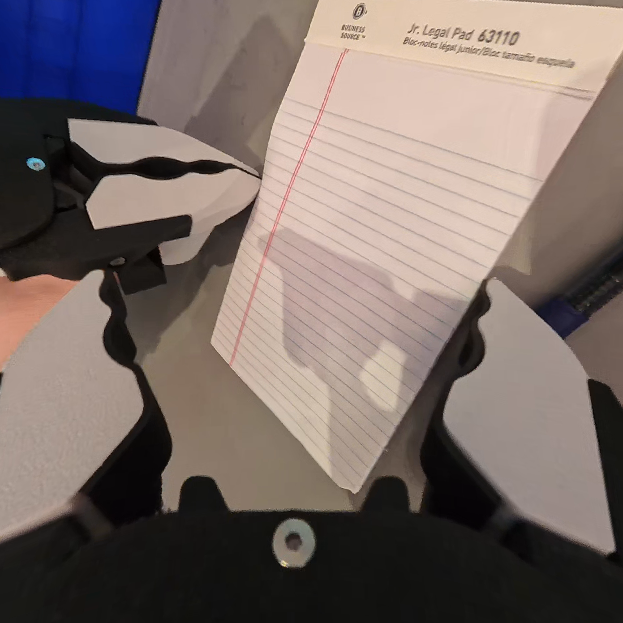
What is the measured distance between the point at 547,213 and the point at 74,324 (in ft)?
0.486

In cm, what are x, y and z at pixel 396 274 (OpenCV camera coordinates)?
(3.7, -1.7, 15.8)

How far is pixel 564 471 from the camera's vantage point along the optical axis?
0.065 metres

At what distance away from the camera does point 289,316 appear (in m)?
0.198

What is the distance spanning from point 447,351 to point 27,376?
0.137 meters

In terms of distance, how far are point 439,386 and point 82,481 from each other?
0.425 feet

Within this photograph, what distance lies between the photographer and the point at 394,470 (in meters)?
0.169

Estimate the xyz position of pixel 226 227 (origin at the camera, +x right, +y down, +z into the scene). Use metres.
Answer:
(-0.054, -0.054, 0.224)

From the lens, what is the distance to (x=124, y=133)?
16.3 centimetres

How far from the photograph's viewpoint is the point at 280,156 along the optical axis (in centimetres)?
19.0

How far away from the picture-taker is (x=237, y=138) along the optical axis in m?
0.211

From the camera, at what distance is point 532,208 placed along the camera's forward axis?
0.125 metres

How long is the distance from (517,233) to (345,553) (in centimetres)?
12.0

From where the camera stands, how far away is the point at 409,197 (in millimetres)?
150

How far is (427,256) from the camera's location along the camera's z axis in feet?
0.487

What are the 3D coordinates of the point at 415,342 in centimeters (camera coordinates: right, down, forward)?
(4.4, 1.3, 15.6)
